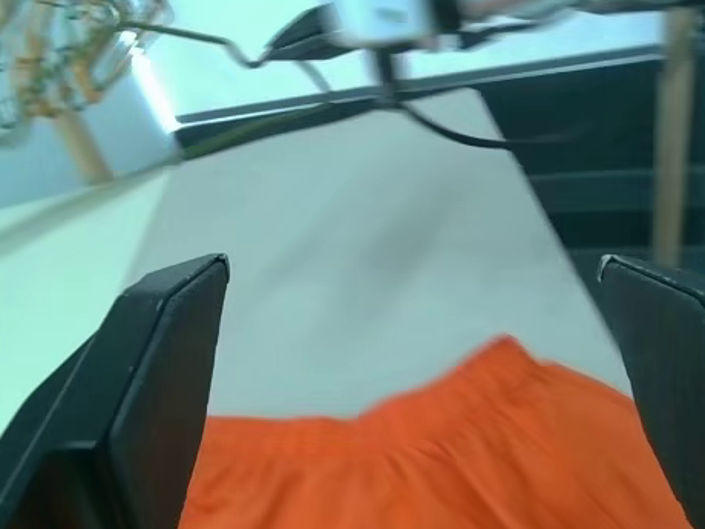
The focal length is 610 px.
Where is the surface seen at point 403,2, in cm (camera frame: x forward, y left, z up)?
(33.4, -2.9, 14.8)

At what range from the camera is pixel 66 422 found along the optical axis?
0.208 feet

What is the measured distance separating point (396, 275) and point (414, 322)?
5.9 centimetres

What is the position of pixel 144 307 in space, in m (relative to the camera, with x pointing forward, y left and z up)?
(0.077, 0.026, -0.005)

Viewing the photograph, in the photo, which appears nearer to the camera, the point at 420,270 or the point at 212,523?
the point at 212,523

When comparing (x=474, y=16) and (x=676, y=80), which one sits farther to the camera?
(x=676, y=80)

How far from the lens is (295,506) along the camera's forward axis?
332mm

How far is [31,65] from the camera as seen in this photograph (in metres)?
0.673

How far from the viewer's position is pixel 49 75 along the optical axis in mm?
665

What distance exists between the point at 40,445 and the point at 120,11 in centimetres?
85.4

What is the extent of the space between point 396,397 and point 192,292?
0.968 feet

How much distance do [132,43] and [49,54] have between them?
117 mm

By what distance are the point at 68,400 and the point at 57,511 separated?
0.45 inches

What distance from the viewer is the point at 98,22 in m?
0.709

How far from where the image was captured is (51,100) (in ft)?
2.183

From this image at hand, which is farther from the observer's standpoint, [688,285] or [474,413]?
[474,413]

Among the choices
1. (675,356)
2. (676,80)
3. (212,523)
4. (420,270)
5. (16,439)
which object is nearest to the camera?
(16,439)

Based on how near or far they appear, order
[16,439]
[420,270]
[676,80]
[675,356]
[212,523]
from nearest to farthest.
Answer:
[16,439] < [675,356] < [212,523] < [420,270] < [676,80]

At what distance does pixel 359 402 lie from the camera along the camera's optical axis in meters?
0.399

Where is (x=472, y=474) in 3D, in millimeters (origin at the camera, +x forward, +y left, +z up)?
(309, -61, -106)

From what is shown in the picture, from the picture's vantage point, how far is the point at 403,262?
19.46 inches

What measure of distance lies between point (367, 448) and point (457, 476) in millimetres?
61

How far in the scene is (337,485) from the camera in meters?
0.337
